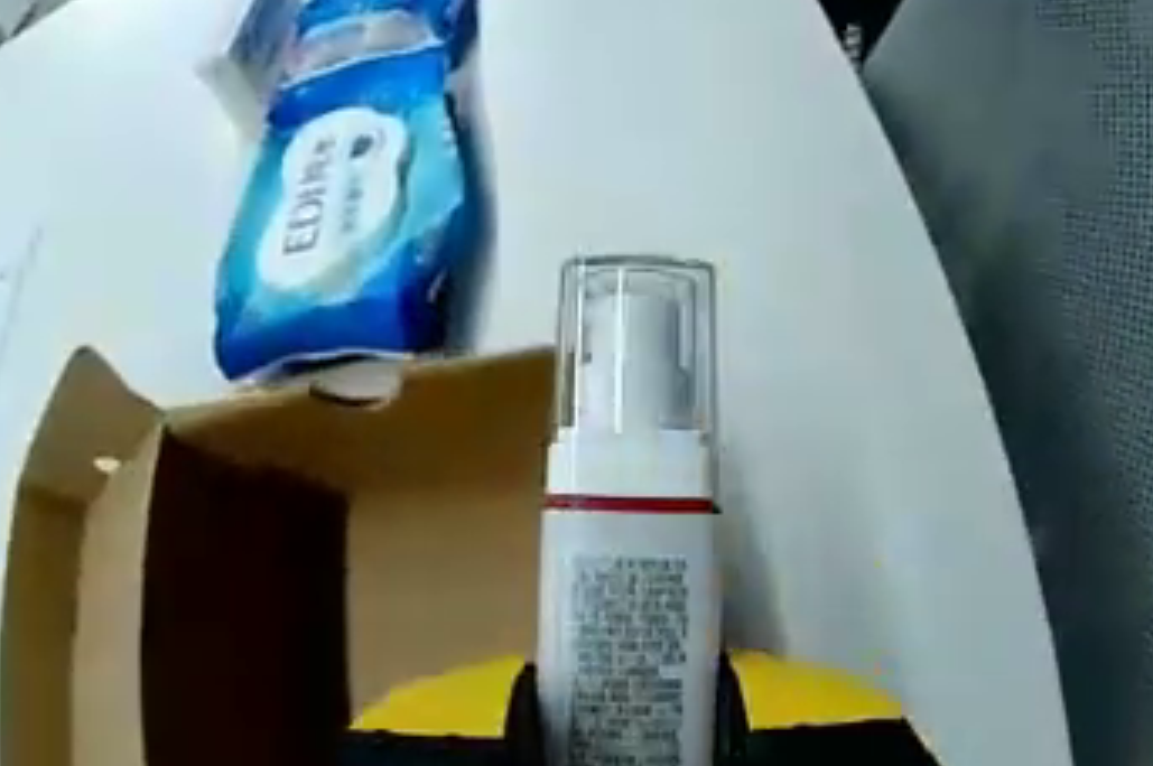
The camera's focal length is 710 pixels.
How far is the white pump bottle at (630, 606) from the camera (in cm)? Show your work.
True size: about 2.7 cm
Edges: (539, 605), (721, 607)
Apparent size = sqrt((721 - 539)^2 + (607 - 605)^2) = 182 px
Distance = focal length * true size / apparent size = 710 * 2.7 / 182 = 10.5 cm
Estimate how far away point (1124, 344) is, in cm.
22.2
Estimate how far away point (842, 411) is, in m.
0.26
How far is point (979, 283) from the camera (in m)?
0.30
